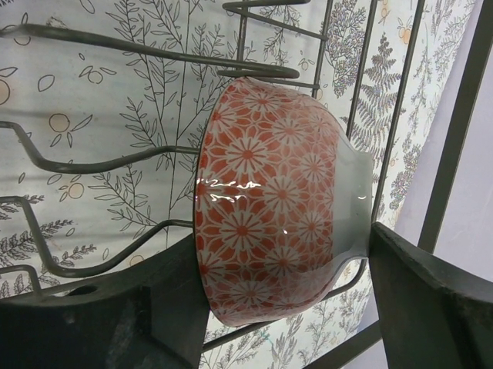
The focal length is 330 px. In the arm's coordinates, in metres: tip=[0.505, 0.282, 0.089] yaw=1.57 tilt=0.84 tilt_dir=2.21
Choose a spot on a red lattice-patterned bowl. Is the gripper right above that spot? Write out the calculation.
Red lattice-patterned bowl: at (280, 207)
Spot straight below the gripper: (201, 176)
Gap right in the image ≈ -0.026 m (measured parallel to the ground, though from here the point appears right of the landing spot)
Gap up in the image ≈ 0.029 m (measured parallel to the ground, though from here the point appears below the landing spot)
Image right, in the arm's axes = (cos(yaw), sin(yaw)) = (cos(1.57), sin(1.57)) = (0.001, 1.000)
Image up, in the arm's axes = (-sin(yaw), cos(yaw)) = (-1.000, 0.001)
Move = gap right × image right + gap up × image up = -0.026 × (0.001, 1.000) + 0.029 × (-1.000, 0.001) = (-0.029, -0.026) m
Target = tip + move = (0.505, 0.282) + (-0.029, -0.026) = (0.476, 0.256) m
Length of the move = √((-0.029)² + (-0.026)²) = 0.039 m
Lined up (within 0.02 m)? 0.039 ≥ 0.02, so no
